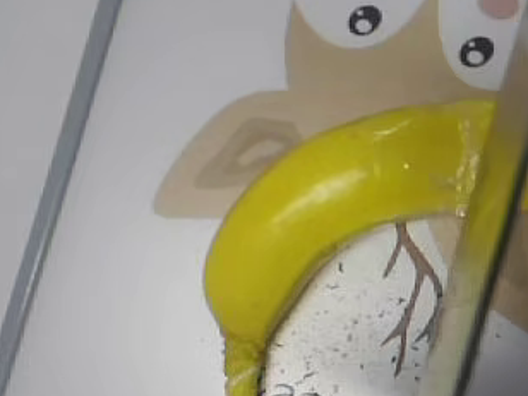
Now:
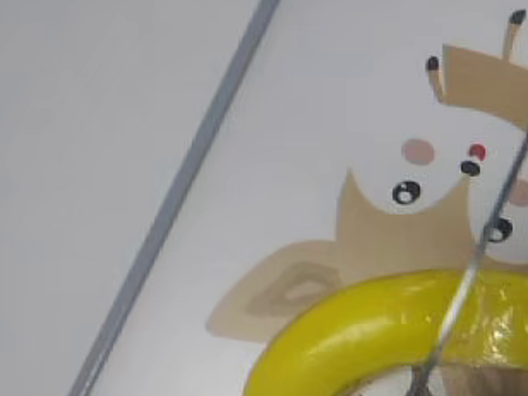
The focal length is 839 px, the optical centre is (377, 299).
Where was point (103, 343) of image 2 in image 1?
[40, 240]
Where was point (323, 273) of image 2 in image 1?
[279, 128]
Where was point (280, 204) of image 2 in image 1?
[218, 52]
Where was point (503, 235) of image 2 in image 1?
[483, 57]
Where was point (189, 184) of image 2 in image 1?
[107, 40]
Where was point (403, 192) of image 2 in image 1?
[361, 21]
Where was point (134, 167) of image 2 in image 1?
[39, 27]
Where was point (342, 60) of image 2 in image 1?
out of view
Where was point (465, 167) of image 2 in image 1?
out of view
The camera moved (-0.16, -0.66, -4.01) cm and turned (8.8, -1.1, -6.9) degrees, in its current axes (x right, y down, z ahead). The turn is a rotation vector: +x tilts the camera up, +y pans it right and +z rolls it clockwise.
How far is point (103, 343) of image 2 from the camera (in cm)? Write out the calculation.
Same point in image 1: (40, 240)
Lens distortion: small
With the camera's turn undone = (40, 240) rotated by (-8.8, 1.1, 6.9) degrees = (61, 330)
Shift in x = 61 - 103 = -42 px
Pixels from centre = 61 - 377 = -316 px
Depth = (focal length × move right - pixels from centre × move ahead) / shift = (839 × (-0.16) - (-316) × (-4.01)) / (-42) = (-134.24 - 1267.16) / (-42) = -1401.4 / (-42) = 33.4 cm
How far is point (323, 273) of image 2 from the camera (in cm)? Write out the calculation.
Same point in image 1: (279, 128)
Lens distortion: small
With the camera's turn undone = (279, 128) rotated by (-8.8, 1.1, 6.9) degrees = (310, 250)
Shift in y = 250 - 273 = -23 px
Pixels from centre = 250 - 299 = -49 px
Depth = (focal length × move down - pixels from centre × move ahead) / shift = (839 × (-0.66) - (-49) × (-4.01)) / (-23) = (-553.74 - 196.49) / (-23) = -750.23 / (-23) = 32.6 cm
